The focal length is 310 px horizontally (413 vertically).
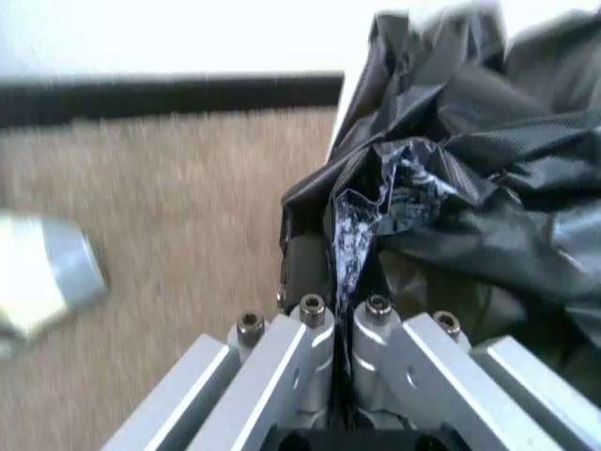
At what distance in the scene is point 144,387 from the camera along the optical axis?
0.981 feet

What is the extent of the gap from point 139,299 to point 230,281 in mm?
99

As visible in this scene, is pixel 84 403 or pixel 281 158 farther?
pixel 281 158

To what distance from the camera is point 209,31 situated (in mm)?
396

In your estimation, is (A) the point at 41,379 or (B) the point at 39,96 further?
(B) the point at 39,96

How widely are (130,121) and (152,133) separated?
0.034m

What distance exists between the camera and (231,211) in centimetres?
40.6

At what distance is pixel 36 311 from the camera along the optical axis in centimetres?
27.6

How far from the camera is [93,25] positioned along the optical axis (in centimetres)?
34.7

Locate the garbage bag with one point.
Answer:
(450,188)

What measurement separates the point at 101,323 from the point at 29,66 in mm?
244

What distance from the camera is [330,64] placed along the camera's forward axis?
1.609 ft

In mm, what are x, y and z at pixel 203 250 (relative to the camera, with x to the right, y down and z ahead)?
(-117, 21, 374)

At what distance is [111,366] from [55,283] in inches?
3.09

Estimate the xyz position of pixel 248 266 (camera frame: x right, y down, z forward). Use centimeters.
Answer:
(-6.2, 3.6, 38.0)

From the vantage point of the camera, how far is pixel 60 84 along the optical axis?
0.374 m

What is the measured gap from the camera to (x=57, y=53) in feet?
1.157
